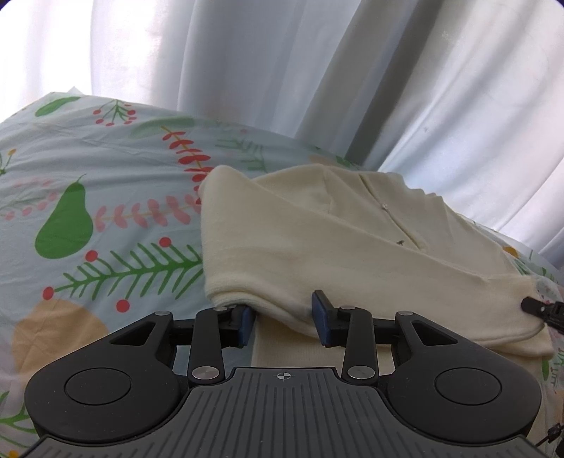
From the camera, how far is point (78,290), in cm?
13.6

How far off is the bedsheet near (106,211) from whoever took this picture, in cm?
18.4

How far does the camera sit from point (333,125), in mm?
339

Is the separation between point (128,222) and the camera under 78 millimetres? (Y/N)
N

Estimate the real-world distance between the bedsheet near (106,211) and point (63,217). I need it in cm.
4.2

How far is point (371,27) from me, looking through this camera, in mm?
225

